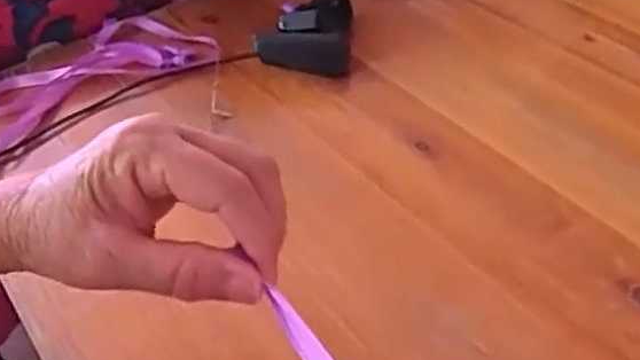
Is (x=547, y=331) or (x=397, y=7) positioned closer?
(x=547, y=331)

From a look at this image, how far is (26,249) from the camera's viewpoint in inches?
11.46

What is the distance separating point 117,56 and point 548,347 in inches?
15.56

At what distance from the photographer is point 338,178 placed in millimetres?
484

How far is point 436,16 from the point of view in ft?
2.154

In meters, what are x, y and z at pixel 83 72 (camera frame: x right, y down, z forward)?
(-0.187, -0.085, 0.582)

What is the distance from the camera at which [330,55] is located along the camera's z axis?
573 mm

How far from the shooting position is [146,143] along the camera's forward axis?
0.925ft

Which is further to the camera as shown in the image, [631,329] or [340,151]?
[340,151]

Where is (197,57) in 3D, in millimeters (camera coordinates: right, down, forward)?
(-99, -99, 601)

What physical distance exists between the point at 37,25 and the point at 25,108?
8.0 centimetres

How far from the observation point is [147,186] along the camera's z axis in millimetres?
285

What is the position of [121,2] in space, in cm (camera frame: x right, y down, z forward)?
(-17.3, -15.4, 64.2)

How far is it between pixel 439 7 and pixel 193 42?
0.713ft

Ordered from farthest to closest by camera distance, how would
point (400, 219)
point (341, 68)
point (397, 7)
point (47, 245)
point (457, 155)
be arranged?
point (397, 7), point (341, 68), point (457, 155), point (400, 219), point (47, 245)

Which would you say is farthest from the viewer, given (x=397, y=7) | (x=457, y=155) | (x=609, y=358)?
(x=397, y=7)

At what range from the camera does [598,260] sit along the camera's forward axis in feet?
1.406

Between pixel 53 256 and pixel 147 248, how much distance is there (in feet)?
0.126

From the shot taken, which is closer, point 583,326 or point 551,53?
point 583,326

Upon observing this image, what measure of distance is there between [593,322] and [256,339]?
6.95 inches

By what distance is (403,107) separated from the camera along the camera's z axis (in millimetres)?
535

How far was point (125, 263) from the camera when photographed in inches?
11.04
